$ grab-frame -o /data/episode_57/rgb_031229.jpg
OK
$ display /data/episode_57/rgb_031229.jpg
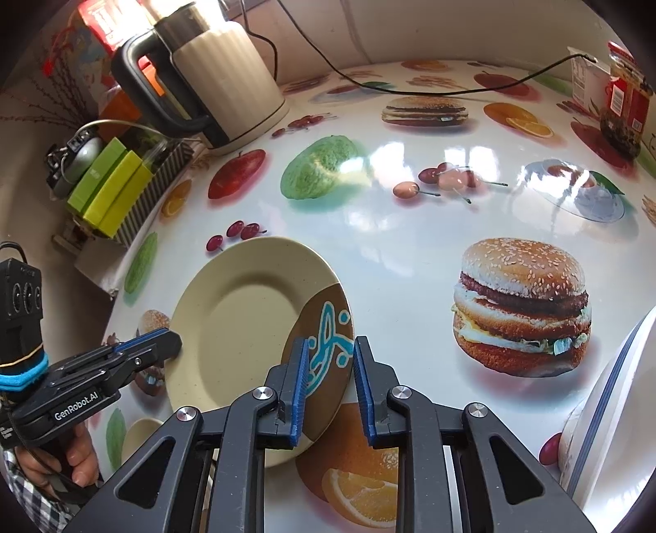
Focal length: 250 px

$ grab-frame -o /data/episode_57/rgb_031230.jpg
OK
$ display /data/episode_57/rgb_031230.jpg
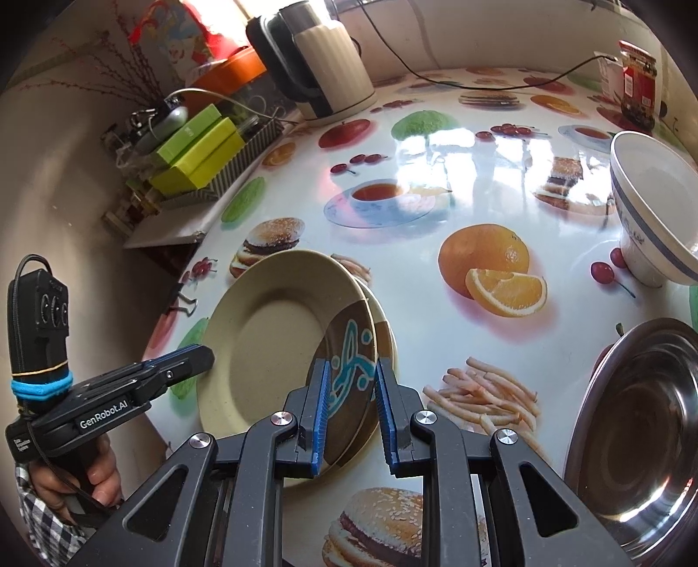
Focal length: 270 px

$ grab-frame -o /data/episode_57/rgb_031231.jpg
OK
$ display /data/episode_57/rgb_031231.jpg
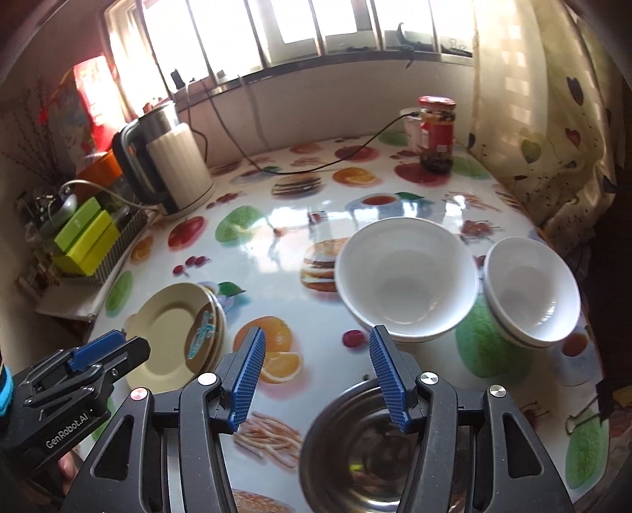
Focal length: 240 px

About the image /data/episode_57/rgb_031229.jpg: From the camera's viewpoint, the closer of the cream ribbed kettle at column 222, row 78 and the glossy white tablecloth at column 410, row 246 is the glossy white tablecloth.
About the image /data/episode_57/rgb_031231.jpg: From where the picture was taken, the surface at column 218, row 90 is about 46.0 cm away.
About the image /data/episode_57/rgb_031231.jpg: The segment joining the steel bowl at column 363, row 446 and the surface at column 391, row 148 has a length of 53.3 cm.
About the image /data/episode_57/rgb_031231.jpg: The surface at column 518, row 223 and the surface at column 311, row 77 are 52.3 cm apart.
